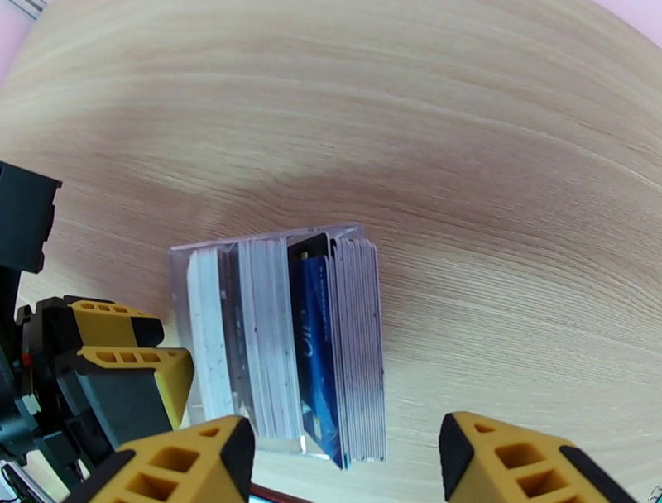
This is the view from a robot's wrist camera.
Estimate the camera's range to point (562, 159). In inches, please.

Close to 7.5 inches.

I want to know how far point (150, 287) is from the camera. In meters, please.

That's 0.210 meters.

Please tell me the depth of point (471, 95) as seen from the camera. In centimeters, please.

19.6 centimeters.

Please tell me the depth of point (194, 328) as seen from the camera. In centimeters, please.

I'd say 14.7 centimeters.

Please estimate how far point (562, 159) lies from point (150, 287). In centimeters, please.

It's about 29.2 centimeters.

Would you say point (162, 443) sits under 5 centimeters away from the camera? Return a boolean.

False

